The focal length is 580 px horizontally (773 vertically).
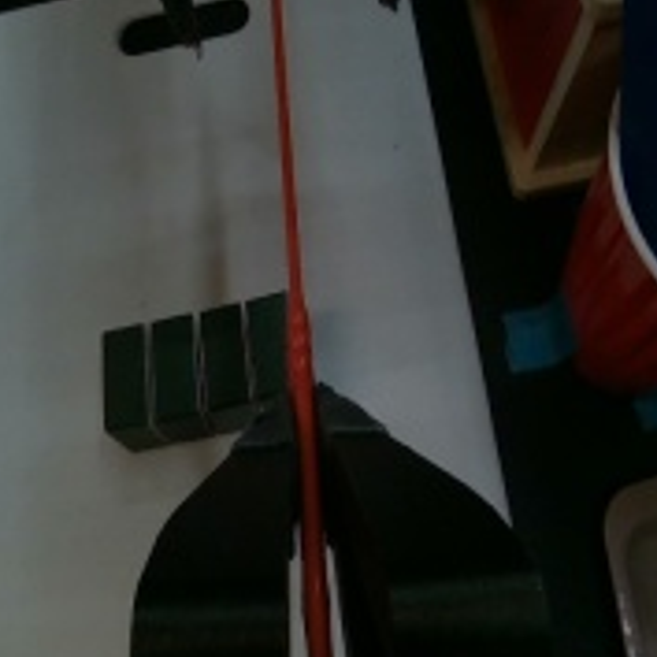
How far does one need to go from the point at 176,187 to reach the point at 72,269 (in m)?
0.068

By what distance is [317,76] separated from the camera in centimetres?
35.2

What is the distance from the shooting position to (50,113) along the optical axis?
1.144 feet

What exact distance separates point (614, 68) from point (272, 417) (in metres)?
0.211

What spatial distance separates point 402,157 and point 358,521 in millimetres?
266

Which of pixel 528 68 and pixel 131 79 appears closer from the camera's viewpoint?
pixel 528 68

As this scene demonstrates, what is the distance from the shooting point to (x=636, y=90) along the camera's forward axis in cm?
19.4

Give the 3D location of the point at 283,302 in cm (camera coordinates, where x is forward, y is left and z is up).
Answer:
(26.6, 2.1, 0.9)

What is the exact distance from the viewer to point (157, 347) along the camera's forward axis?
269 mm

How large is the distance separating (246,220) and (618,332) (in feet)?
0.613

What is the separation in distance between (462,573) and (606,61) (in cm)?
22.8

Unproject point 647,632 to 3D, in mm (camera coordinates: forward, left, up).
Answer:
(260, -139, -99)

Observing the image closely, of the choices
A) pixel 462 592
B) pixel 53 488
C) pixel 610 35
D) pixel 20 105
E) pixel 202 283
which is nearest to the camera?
pixel 462 592

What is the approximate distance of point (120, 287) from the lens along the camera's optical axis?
0.313m

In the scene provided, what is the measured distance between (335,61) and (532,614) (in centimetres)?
31.8

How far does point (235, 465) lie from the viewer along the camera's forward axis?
0.102 m

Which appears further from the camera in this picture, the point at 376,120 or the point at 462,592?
the point at 376,120

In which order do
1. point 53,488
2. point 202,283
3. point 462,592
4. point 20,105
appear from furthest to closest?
point 20,105, point 202,283, point 53,488, point 462,592

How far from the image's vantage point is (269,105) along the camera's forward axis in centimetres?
34.5

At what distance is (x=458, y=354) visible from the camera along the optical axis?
30.0 centimetres

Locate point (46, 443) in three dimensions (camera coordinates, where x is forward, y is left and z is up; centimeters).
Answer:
(28.9, 14.7, -4.5)

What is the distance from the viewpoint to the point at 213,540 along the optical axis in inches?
3.24

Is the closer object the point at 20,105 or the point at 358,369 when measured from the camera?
the point at 358,369
